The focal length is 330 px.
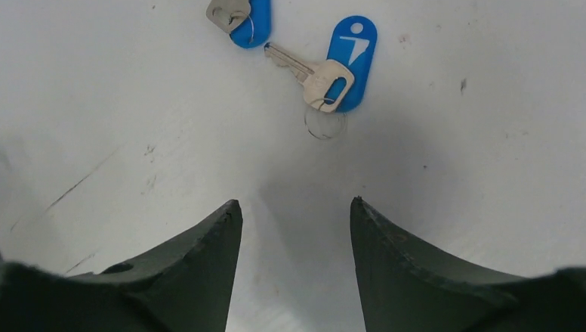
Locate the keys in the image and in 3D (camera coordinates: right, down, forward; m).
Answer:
(331, 79), at (0.019, -0.042, 0.158)

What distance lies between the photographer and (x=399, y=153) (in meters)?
0.149

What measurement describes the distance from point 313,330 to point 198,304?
0.087 metres

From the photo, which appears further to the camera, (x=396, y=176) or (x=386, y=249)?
(x=396, y=176)

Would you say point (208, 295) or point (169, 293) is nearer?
point (169, 293)

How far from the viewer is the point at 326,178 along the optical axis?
157 mm

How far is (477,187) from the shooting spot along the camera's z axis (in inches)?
5.49

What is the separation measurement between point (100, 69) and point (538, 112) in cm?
23.3

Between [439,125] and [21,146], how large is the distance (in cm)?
24.8

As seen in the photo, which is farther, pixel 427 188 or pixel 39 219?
pixel 39 219

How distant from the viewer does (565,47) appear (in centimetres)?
13.5

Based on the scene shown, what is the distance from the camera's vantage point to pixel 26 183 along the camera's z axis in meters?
0.205

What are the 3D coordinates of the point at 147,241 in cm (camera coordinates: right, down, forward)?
(-8.0, 4.1, 17.9)

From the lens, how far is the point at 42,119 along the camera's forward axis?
8.13 inches

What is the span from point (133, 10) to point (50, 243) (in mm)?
148

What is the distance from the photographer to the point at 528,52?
13.9cm

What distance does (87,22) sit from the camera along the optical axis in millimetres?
204

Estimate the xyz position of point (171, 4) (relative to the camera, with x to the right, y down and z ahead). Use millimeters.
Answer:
(-71, -93, 189)
